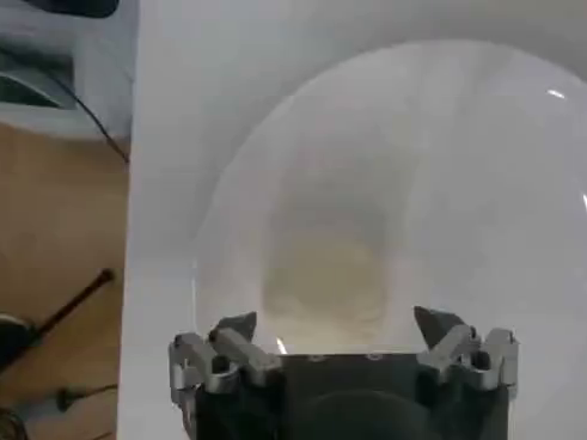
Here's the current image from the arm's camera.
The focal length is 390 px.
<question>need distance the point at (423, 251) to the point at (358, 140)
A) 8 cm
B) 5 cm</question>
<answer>A</answer>
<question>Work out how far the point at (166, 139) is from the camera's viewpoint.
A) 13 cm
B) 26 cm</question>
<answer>B</answer>
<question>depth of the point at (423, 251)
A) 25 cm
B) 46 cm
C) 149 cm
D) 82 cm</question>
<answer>A</answer>
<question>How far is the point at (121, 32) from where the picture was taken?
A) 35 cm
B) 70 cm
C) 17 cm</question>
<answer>B</answer>
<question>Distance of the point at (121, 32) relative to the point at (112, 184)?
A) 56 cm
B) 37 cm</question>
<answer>B</answer>
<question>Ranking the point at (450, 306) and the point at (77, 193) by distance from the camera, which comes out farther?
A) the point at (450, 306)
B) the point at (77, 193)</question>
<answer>B</answer>
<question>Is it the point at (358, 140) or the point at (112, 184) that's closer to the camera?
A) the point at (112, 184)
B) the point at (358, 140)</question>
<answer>B</answer>
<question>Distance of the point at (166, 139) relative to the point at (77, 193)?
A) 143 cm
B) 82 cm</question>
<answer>B</answer>
